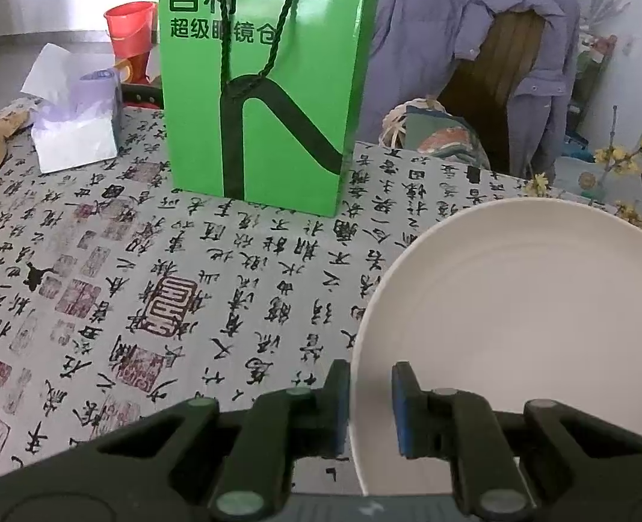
Find the real distance, not the image one, between point (39, 428) and point (609, 16).
90.9 inches.
So how far away from us is point (609, 16) in this picture?
59.5 inches.
Distance of point (39, 428) from the lens?
11.0 inches.
What's the depth to point (267, 33)?
12.9 inches.
Find the depth of point (286, 343).
13.8 inches.
